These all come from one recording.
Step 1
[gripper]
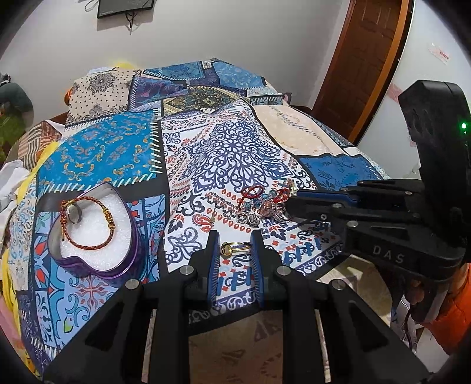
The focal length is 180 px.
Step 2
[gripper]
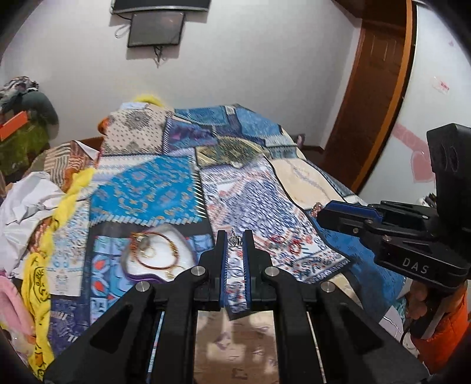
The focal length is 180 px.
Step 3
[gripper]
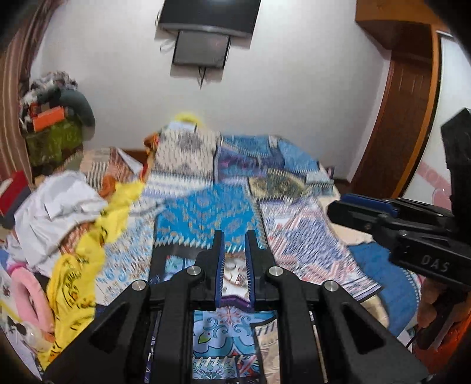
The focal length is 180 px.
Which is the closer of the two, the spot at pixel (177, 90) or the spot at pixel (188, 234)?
The spot at pixel (188, 234)
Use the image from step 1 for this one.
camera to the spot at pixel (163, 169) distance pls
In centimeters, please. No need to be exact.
Approximately 22cm
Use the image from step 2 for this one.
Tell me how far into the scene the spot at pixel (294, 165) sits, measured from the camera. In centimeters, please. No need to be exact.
Approximately 49cm
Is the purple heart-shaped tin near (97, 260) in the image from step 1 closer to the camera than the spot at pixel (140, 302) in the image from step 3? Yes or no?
No
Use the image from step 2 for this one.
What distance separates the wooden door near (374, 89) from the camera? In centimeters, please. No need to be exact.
Approximately 125cm
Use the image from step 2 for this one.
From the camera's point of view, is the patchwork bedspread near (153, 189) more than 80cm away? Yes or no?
No
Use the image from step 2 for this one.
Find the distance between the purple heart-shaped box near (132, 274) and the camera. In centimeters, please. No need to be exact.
Approximately 17cm
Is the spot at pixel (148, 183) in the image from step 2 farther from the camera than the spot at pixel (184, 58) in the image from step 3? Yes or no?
No
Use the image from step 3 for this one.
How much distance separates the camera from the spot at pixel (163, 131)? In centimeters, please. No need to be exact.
Approximately 63cm
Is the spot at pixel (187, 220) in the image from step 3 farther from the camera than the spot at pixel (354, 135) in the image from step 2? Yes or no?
No
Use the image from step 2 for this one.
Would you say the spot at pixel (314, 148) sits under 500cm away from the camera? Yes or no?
Yes
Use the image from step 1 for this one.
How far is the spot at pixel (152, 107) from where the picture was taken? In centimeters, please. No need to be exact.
Approximately 37cm
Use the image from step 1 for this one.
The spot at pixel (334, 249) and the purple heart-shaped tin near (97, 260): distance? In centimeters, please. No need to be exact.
Approximately 19cm
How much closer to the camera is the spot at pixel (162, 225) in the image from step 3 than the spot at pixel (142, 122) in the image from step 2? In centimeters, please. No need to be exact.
23cm
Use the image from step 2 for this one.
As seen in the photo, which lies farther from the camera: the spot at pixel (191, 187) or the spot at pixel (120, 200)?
The spot at pixel (191, 187)
